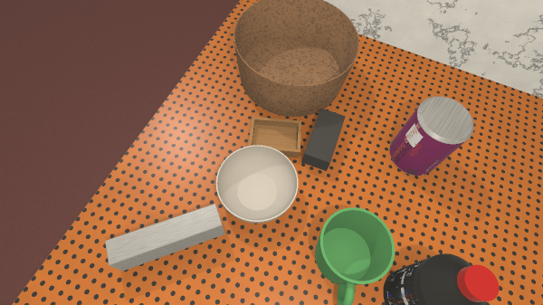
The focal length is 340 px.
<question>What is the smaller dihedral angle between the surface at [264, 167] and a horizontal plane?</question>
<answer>36°.</answer>
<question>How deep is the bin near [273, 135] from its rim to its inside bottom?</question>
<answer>15 millimetres.</answer>
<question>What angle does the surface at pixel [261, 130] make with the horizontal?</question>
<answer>0°.</answer>
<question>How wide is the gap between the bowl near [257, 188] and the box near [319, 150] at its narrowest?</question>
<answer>27 millimetres.</answer>
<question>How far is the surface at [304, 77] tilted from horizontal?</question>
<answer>0°.</answer>
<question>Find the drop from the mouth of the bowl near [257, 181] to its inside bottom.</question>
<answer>38 millimetres.</answer>
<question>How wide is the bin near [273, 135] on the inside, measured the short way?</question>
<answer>46 millimetres.</answer>
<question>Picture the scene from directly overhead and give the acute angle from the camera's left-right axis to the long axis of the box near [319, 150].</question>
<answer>69°.</answer>
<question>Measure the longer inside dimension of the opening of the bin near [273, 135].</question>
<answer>69 millimetres.</answer>
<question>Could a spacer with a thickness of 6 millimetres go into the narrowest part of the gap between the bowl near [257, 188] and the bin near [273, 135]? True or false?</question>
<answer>True.</answer>
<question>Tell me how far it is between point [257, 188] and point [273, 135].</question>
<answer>92 millimetres.</answer>
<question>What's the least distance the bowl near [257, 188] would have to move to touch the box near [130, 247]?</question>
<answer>8 millimetres.</answer>
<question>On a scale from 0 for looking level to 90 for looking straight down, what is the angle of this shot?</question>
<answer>63°.</answer>
